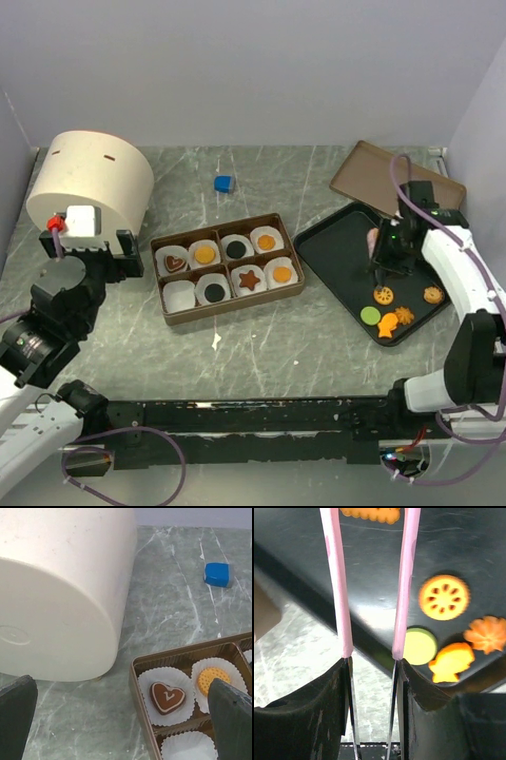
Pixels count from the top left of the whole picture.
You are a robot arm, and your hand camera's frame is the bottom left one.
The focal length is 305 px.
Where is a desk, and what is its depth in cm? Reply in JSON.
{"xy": [69, 756], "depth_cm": 38.8}
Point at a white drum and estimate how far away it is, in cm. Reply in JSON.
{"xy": [12, 580], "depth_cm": 25.2}
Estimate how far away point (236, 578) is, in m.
0.571
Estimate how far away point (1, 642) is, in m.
0.348
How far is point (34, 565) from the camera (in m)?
0.237
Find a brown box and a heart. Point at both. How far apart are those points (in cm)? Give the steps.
Brown box: pixel (139, 693), depth ≈ 39.2 cm
Heart: pixel (167, 697), depth ≈ 42.4 cm
Offset in the image plane ≈ 4.0 cm
Depth offset = 42.4 - 39.2 = 3.2 cm
Distance = √(offset in the image plane² + depth offset²) = √(4.0² + 3.2²) = 5.1 cm
